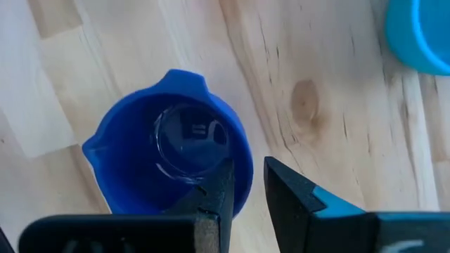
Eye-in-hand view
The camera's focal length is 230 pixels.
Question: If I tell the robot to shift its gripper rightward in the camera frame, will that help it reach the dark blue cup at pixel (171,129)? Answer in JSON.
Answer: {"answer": "no"}

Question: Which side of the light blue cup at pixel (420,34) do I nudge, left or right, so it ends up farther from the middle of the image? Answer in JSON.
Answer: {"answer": "left"}

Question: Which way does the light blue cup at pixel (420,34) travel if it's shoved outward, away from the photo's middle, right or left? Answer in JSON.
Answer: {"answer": "right"}

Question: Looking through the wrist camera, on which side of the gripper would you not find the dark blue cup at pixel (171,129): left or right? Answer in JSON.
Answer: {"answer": "right"}

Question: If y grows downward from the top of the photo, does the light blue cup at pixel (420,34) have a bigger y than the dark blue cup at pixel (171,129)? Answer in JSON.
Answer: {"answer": "no"}

